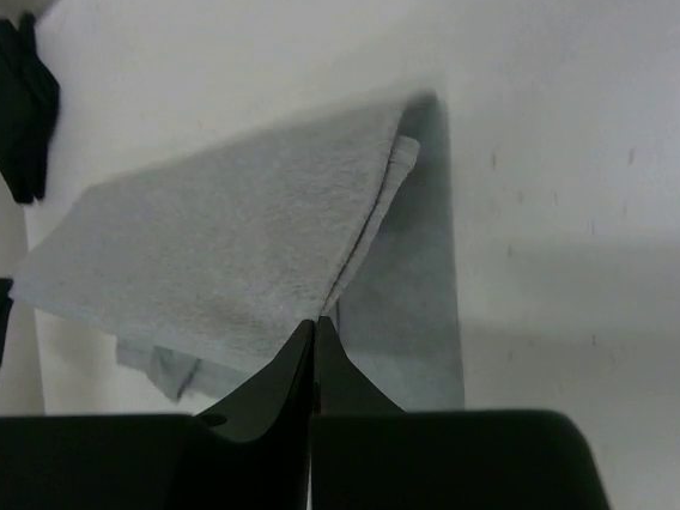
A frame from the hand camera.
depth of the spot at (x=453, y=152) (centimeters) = 22.1
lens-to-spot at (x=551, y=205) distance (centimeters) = 19.4
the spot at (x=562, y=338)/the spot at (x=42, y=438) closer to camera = spot at (x=42, y=438)
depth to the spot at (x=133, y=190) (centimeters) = 40.0
